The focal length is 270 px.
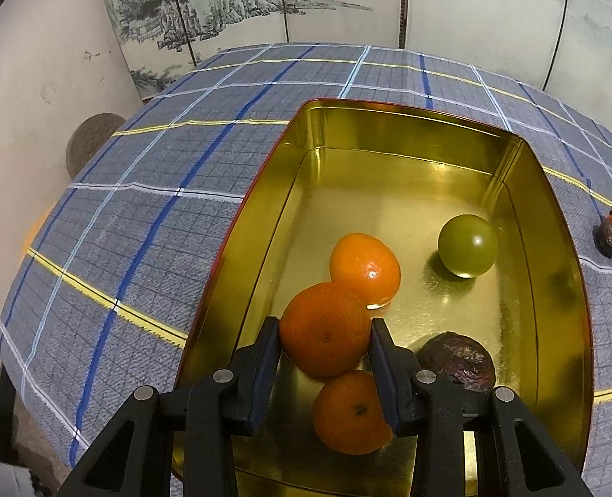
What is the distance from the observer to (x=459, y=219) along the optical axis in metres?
0.131

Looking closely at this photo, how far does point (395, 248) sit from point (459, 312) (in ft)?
0.181

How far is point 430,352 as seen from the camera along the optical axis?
0.105m

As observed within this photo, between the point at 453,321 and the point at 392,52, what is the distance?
48.3 cm

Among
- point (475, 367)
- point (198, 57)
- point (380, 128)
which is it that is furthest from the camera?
point (198, 57)

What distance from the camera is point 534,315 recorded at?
0.121 metres

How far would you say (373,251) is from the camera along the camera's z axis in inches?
4.91

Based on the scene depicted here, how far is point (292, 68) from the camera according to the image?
0.350 meters

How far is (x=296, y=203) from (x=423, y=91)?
24.8cm

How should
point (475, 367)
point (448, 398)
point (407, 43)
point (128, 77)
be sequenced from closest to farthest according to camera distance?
point (448, 398), point (475, 367), point (407, 43), point (128, 77)

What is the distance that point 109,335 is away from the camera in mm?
147

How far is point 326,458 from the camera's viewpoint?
10.0 centimetres

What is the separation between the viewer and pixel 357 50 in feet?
1.294

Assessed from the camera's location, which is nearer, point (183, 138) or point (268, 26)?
point (183, 138)

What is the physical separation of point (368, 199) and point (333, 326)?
0.108 meters

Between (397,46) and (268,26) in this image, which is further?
(268,26)

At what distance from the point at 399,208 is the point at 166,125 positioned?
0.307m

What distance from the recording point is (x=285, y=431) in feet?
0.360

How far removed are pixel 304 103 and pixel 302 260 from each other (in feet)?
0.362

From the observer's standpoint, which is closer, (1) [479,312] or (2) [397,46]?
(1) [479,312]

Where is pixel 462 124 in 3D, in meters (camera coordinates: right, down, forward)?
(0.114, -0.093, 0.160)

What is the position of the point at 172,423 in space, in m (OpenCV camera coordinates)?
(-0.042, 0.053, 0.063)

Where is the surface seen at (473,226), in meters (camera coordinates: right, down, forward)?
(0.089, -0.012, 0.124)
